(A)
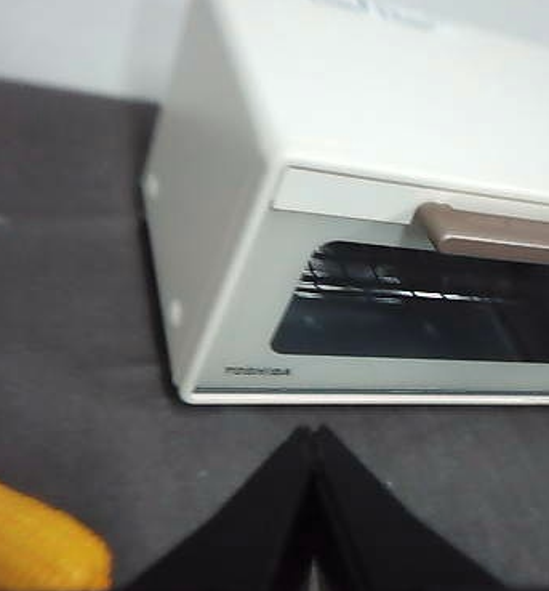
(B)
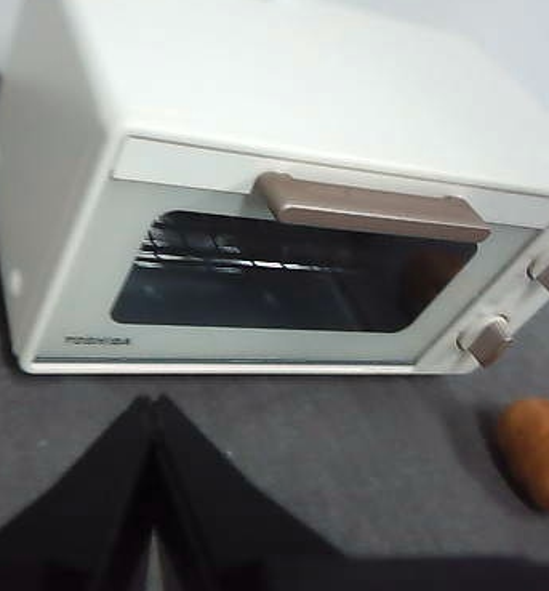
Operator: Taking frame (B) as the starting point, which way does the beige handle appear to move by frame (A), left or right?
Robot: right
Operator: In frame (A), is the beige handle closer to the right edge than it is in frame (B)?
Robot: yes
